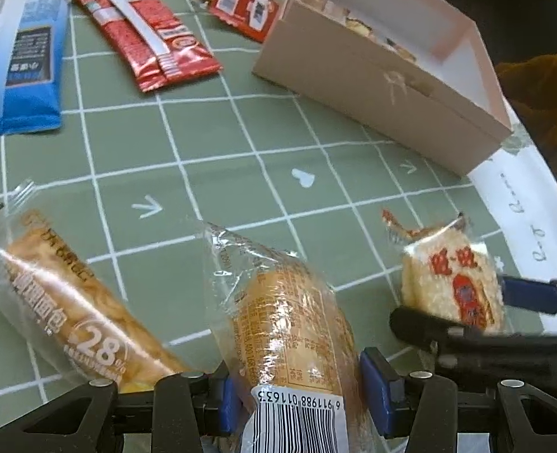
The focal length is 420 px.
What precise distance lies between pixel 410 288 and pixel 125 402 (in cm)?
15.4

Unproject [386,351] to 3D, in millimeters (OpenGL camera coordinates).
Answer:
(61, -71, -224)

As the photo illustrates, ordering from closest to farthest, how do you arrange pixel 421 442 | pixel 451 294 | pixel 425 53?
pixel 421 442
pixel 451 294
pixel 425 53

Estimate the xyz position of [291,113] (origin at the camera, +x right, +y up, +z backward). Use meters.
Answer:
(0.008, 0.079, -0.285)

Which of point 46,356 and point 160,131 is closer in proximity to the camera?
point 46,356

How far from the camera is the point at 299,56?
27.1 cm

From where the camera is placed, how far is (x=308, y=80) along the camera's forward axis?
0.287 m

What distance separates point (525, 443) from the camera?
60 mm

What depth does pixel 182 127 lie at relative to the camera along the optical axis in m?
0.243

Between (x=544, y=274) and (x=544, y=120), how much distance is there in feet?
1.570

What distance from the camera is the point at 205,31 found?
0.296m

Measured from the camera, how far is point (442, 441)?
0.213 feet

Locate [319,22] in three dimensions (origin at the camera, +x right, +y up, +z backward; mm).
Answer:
(25, 133, -249)

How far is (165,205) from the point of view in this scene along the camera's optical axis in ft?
0.703

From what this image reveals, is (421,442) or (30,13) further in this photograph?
(30,13)

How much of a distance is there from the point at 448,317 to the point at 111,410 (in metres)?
0.167

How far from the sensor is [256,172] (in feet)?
0.815

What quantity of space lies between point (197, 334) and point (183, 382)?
9.8cm

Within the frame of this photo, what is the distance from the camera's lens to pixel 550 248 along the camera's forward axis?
352 millimetres

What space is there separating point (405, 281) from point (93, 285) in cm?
14.7

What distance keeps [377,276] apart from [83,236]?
166mm

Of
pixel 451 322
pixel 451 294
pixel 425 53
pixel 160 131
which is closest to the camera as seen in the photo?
pixel 451 322

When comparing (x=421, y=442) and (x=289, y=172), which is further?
(x=289, y=172)
